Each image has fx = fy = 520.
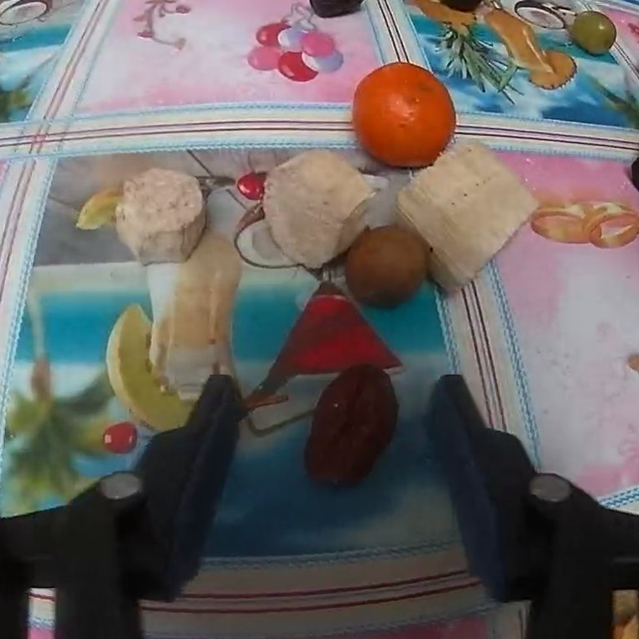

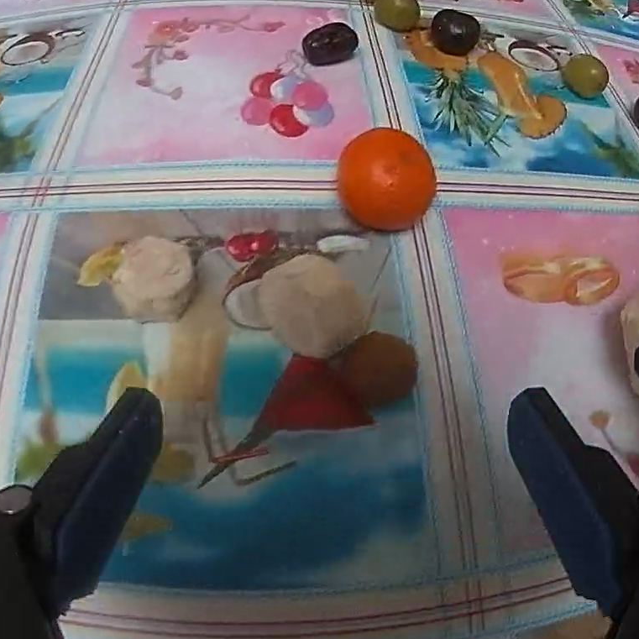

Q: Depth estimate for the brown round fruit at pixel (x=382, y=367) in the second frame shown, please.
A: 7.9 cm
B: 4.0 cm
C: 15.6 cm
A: C
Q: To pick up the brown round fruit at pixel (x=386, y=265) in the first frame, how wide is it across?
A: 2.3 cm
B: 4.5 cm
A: A
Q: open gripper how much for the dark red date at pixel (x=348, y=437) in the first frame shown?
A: 1.9 cm.
